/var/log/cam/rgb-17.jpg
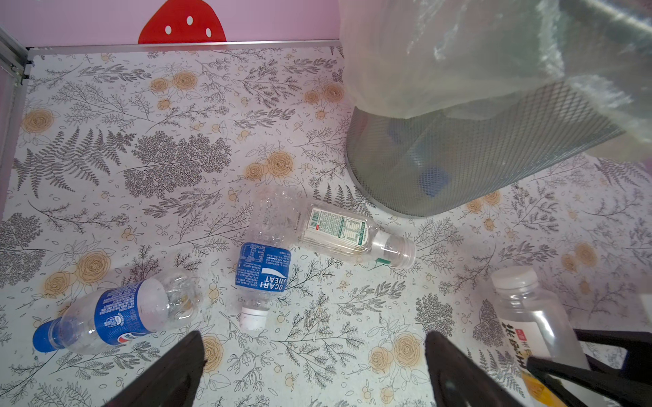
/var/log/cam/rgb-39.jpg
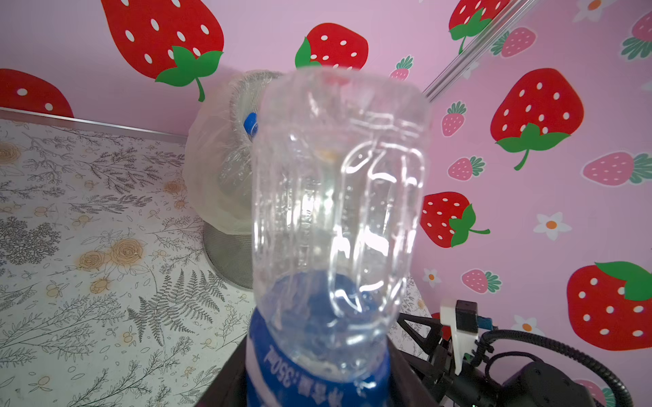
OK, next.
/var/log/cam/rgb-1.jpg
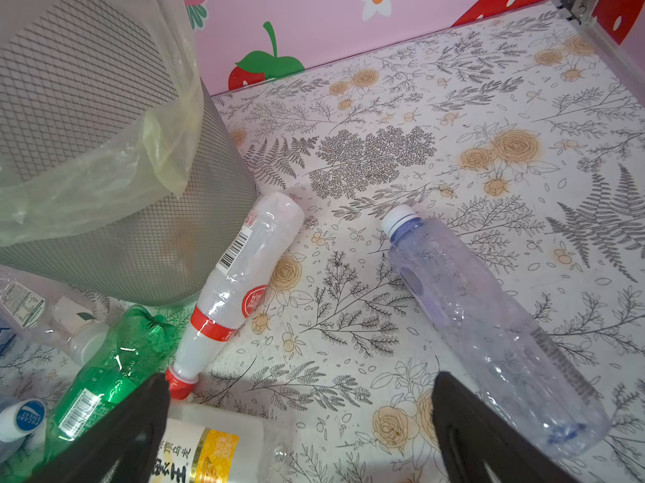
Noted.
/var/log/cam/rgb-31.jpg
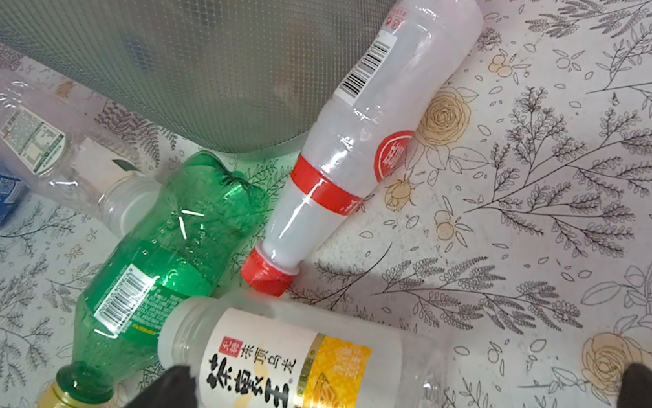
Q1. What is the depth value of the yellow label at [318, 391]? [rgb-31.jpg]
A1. About 20.6 cm

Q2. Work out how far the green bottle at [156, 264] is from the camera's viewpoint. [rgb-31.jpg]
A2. About 27.5 cm

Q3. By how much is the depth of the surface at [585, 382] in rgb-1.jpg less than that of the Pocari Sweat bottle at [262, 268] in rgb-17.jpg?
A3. 7.1 cm

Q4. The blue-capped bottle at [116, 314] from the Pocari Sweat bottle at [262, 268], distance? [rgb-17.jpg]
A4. About 15.4 cm

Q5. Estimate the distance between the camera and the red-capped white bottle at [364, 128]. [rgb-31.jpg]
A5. About 24.6 cm

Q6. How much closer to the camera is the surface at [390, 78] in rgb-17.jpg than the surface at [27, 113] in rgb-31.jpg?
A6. 22.6 cm

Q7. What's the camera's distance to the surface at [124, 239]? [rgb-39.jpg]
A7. About 37.5 cm

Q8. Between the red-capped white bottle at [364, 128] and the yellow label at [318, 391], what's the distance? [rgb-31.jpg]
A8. About 12.5 cm

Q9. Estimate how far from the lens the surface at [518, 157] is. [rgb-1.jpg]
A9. About 30.3 cm

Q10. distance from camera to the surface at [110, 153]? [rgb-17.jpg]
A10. About 34.3 cm

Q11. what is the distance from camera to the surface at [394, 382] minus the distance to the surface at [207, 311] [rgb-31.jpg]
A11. About -5.9 cm

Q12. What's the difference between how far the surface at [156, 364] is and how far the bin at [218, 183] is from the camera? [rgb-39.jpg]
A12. About 10.8 cm

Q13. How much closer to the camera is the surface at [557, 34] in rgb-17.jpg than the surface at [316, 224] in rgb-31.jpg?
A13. 16.4 cm

